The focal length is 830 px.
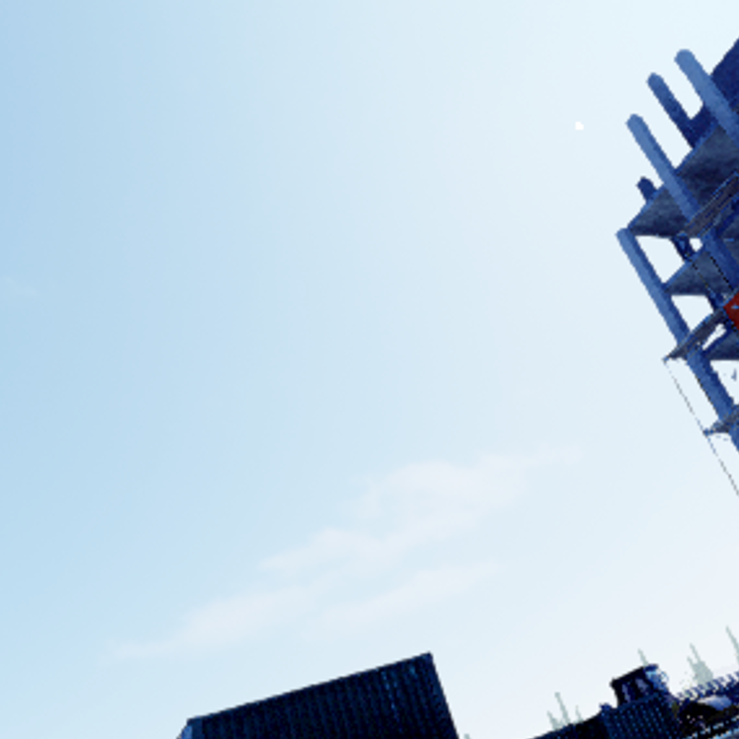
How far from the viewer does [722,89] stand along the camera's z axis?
40780 millimetres

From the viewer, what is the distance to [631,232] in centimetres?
4209

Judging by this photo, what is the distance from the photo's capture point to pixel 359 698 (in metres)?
20.0

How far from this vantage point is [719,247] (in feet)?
120

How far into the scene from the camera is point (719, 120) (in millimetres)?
36237

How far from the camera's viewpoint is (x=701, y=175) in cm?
3958

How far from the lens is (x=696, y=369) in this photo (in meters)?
38.2
